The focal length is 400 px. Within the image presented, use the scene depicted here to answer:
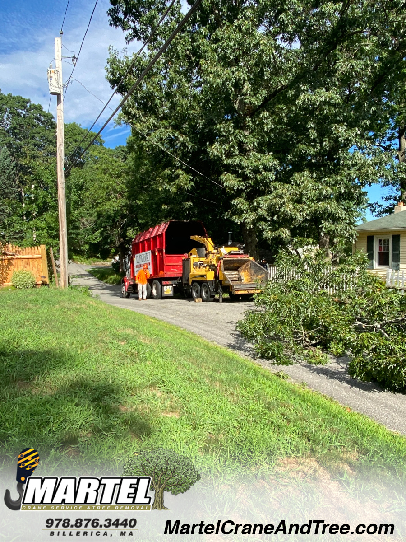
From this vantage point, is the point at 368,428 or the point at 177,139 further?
the point at 177,139

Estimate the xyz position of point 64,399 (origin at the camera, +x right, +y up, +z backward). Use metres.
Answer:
(-1.35, -1.25, -3.86)

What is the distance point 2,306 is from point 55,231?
11.8m

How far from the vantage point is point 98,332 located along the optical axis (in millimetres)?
6438

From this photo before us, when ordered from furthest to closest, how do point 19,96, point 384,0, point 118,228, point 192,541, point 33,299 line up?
point 19,96
point 118,228
point 384,0
point 33,299
point 192,541

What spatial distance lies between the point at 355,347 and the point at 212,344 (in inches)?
129

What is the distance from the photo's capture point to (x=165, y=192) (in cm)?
2094

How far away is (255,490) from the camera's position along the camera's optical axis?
2.96m

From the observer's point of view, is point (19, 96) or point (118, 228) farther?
point (19, 96)

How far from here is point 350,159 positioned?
16.6 metres

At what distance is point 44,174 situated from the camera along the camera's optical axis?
19.2 m

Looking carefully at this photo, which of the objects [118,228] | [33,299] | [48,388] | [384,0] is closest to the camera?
[48,388]

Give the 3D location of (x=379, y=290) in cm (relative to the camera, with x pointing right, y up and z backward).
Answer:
(298, -32, -671)

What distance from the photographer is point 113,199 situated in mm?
30484

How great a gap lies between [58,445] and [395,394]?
4834mm

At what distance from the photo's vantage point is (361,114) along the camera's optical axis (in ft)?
56.1

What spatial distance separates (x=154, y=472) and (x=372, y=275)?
5.75 metres

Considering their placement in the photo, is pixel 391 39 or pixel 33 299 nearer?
pixel 33 299

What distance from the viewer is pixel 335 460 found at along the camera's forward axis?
3.45 metres

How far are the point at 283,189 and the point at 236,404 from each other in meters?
13.2

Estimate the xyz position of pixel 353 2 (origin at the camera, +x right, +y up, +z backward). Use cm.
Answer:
(606, 1080, -1599)

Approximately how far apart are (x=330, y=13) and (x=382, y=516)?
694 inches

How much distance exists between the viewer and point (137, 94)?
18719mm
